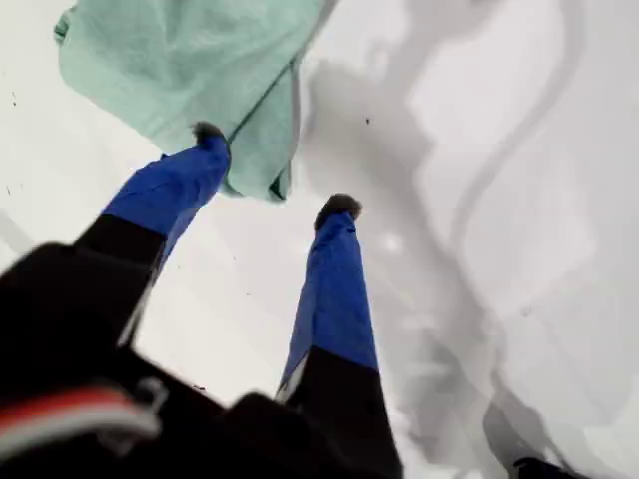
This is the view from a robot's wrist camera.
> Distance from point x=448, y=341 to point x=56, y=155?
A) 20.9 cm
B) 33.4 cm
B)
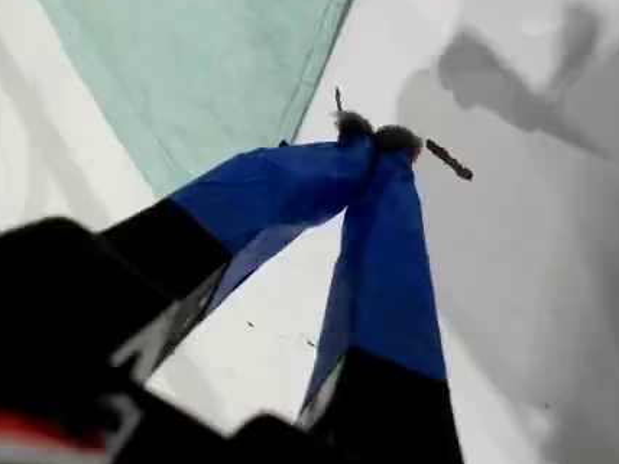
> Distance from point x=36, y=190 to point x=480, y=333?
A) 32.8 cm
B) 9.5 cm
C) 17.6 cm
A)
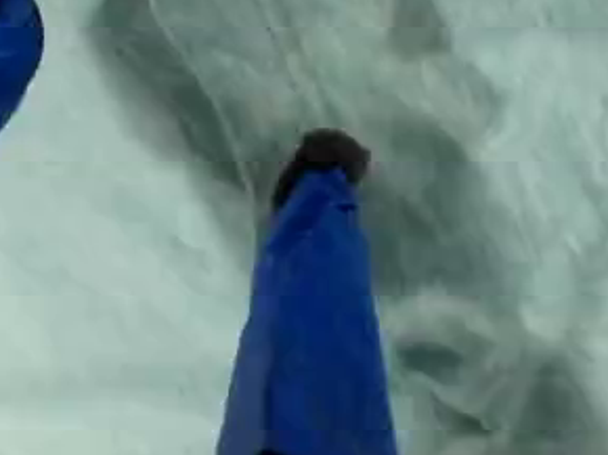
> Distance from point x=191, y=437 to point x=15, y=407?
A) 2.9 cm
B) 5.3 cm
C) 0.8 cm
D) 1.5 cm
B)
